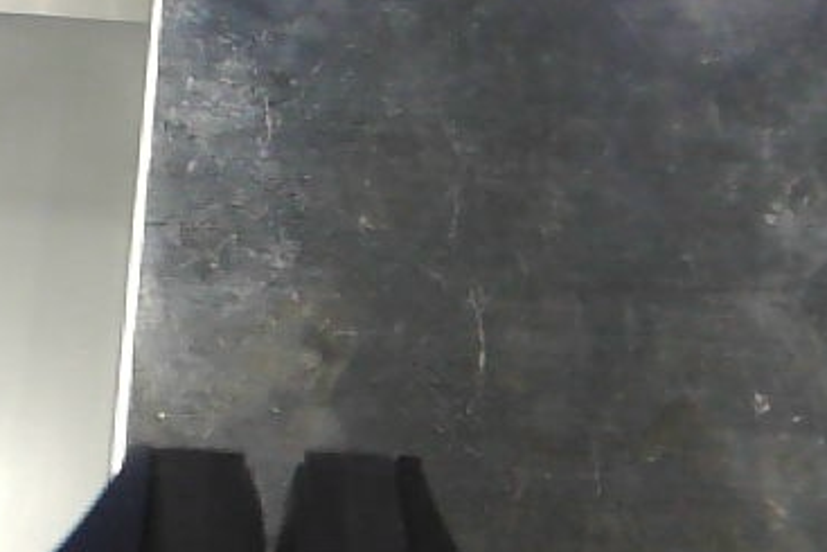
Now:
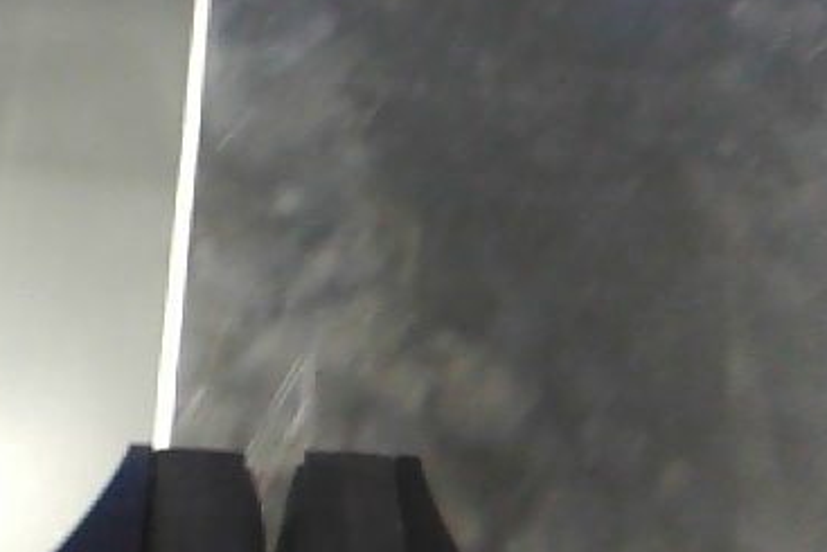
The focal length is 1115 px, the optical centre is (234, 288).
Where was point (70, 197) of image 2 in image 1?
[40, 233]
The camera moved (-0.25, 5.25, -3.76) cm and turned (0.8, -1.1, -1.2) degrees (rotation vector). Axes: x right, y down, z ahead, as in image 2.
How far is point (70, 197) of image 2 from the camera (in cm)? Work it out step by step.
Match in image 1: (40, 233)
Lens distortion: small
Without the rotation = (40, 233) rotated by (-0.8, 1.1, 1.2) degrees = (63, 245)
Parallax in y = 245 - 197 = 48 px
Pixels from centre = 245 - 288 = -43 px
Depth = (focal length * move down - pixels from centre * move ahead) / parallax = (1115 * 5.25 - (-43) * (-3.76)) / 48 = (5853.75 - 161.68) / 48 = 5692.07 / 48 = 118.6 cm
